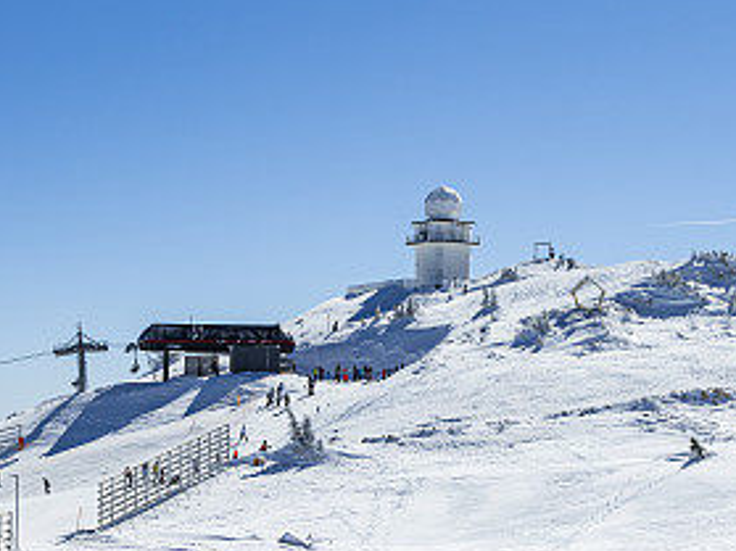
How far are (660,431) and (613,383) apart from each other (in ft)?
27.7

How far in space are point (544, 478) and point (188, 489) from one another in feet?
43.3

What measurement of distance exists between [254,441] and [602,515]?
1957 centimetres

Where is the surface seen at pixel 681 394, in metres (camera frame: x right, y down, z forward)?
(13.89, 5.33, 55.24)

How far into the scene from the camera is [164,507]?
4416 cm

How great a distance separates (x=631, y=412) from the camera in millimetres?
52768

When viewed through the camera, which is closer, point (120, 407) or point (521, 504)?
point (521, 504)

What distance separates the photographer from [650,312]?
243 ft

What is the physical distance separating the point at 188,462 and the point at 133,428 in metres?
12.4

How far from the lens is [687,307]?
7534cm

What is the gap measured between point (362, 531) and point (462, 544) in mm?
3521

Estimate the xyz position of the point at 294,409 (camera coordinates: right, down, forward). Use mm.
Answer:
(-3623, 6666, 61029)

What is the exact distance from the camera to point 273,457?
163ft

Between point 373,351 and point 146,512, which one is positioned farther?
point 373,351

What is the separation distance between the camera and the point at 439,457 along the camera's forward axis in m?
48.5

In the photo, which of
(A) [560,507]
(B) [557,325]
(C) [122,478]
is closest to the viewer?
(A) [560,507]

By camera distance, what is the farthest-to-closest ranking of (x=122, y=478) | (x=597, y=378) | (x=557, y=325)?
(x=557, y=325), (x=597, y=378), (x=122, y=478)

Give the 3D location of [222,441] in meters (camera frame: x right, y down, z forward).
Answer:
(-6.10, 7.04, 52.28)

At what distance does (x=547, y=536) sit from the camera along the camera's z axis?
37380mm

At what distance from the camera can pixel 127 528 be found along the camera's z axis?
4108 centimetres

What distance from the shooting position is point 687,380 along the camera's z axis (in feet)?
190

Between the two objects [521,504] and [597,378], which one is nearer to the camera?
[521,504]

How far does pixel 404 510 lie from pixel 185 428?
19.9m
